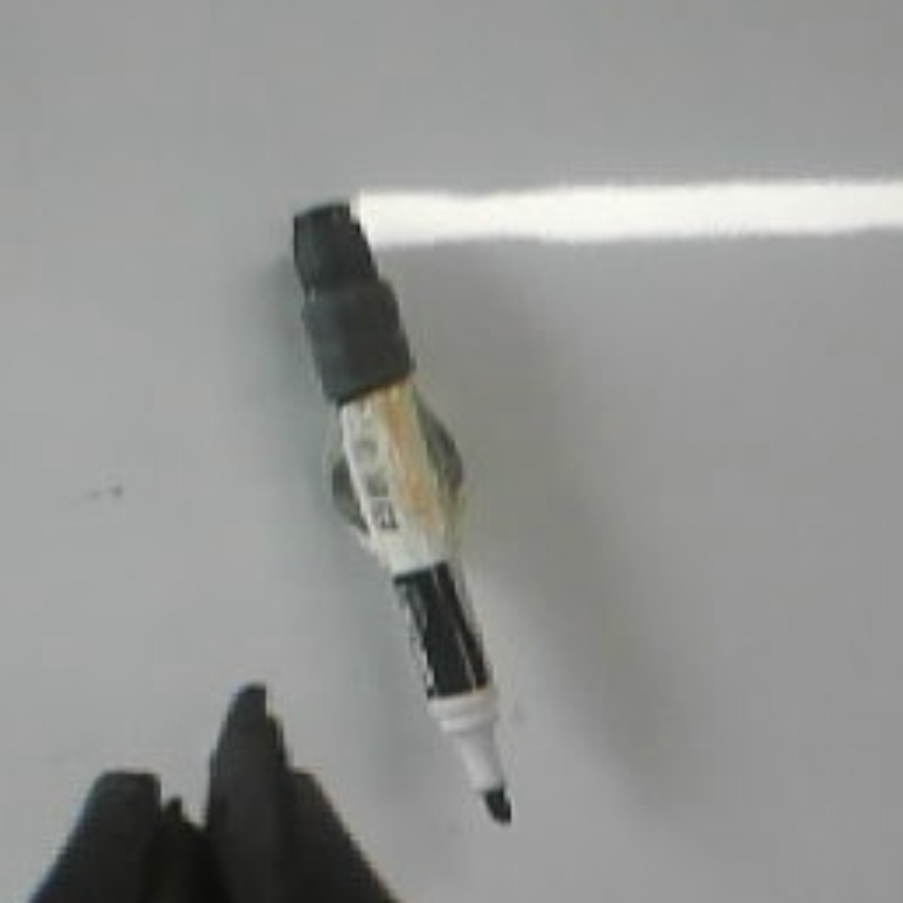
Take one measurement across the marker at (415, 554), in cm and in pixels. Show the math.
True size ≈ 12.7 cm
Endpoints: (328, 204), (474, 788)
Size in pixels = √((474 − 328)² + (788 − 204)²) = 602 px
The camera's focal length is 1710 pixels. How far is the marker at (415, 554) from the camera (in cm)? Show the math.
Distance from the camera = focal length × true size / size in pixels = 1710 × 12.7 / 602 = 36.1 cm
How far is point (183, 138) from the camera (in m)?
0.37
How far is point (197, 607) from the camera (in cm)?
38.6
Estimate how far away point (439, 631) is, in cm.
35.5
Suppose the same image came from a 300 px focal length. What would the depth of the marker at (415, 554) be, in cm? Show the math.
Distance from the camera = focal length × true size / size in pixels = 300 × 12.7 / 602 = 6.3 cm
